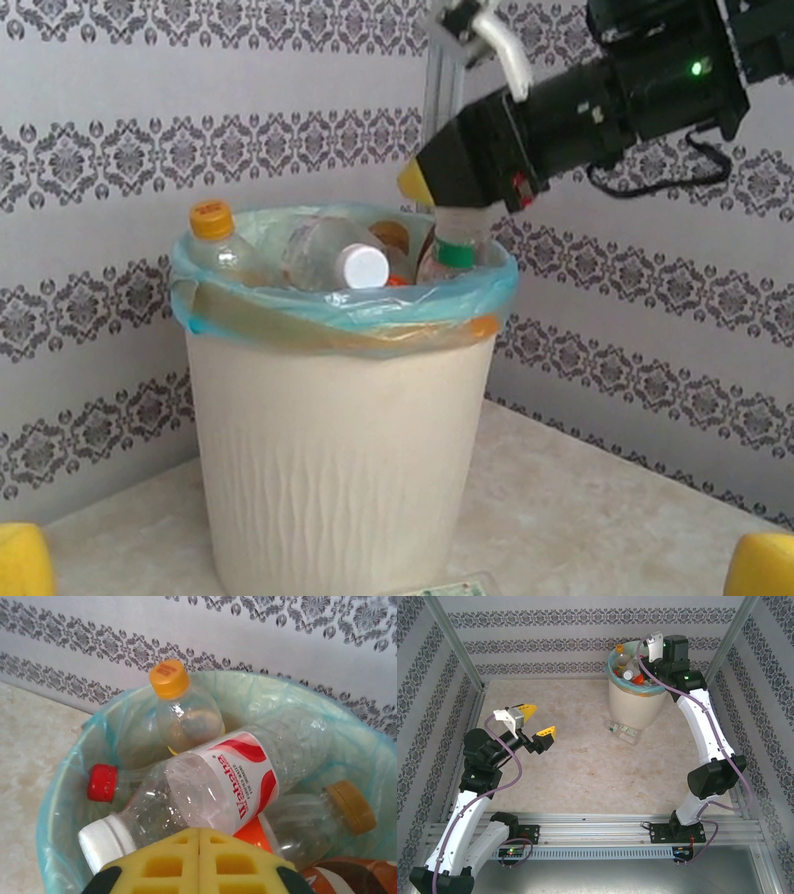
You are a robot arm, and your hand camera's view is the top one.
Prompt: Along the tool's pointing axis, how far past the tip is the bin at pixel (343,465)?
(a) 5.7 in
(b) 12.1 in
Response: (b)

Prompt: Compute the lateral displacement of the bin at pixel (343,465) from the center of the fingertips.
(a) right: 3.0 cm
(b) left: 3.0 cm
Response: (b)

